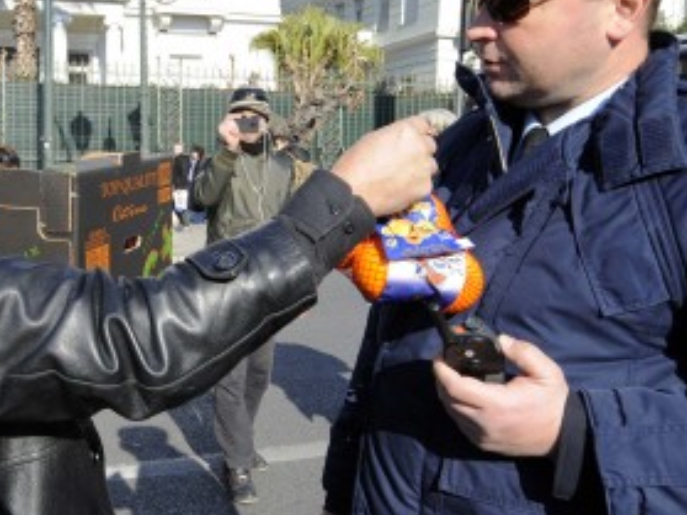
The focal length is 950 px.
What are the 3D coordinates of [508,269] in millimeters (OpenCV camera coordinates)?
(263, 20, 1598)

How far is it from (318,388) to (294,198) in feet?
17.6

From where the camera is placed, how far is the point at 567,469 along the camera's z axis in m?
1.37

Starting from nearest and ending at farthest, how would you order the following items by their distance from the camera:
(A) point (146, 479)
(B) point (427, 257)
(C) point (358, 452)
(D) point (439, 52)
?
1. (B) point (427, 257)
2. (C) point (358, 452)
3. (A) point (146, 479)
4. (D) point (439, 52)

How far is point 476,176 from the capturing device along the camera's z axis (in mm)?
1897

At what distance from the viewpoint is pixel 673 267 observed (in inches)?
58.9

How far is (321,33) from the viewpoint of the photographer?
88.0ft

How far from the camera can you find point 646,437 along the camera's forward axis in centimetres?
136

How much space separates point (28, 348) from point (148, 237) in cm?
310

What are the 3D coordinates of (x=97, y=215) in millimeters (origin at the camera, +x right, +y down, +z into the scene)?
(-983, -169, 3705)

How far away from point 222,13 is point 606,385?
114ft

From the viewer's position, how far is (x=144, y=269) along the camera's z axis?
14.0ft

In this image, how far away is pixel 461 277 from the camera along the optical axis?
4.89ft

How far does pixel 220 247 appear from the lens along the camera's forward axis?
1.38 m

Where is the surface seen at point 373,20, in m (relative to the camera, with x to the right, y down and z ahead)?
(1.24, -10.61, 43.43)

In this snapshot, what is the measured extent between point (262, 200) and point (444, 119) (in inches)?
144

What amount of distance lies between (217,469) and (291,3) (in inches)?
2043

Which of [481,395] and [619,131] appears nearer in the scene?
[481,395]

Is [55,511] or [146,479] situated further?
[146,479]

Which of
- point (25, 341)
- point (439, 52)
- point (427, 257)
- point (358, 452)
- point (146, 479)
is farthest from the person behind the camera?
point (439, 52)

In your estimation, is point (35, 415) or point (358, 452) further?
point (358, 452)

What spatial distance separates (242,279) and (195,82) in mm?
24628

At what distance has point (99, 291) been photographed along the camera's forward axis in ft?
4.32
